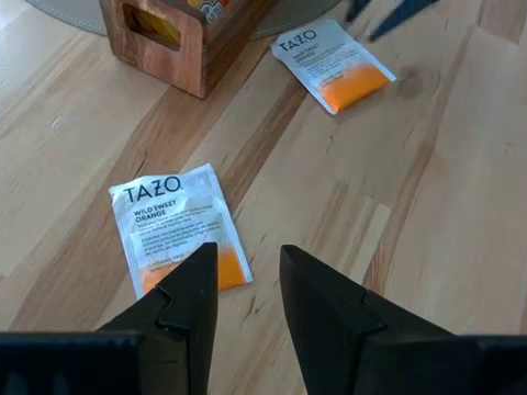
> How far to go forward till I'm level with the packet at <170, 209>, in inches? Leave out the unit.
4.2
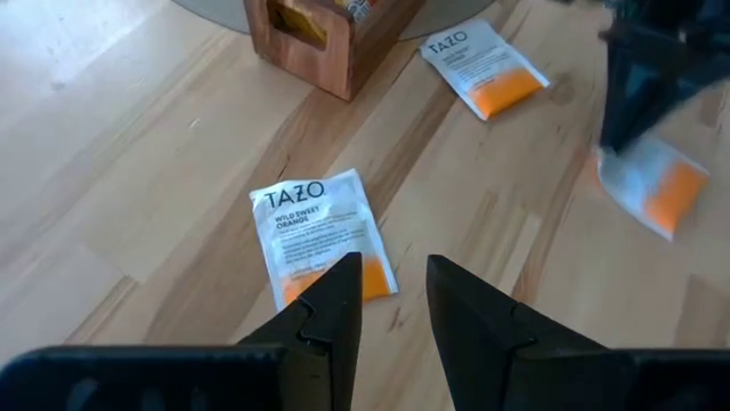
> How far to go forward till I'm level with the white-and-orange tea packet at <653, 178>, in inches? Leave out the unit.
5.8
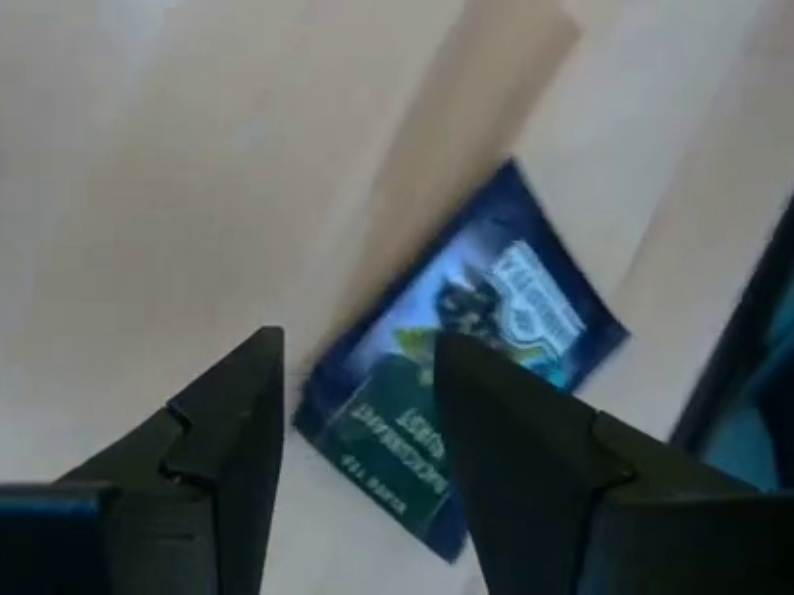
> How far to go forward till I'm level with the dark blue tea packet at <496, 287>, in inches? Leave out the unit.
1.5
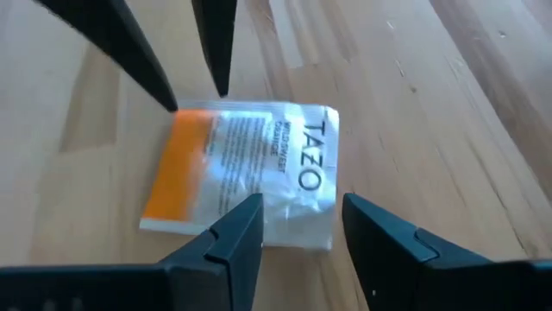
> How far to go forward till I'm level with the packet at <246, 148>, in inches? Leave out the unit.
1.0
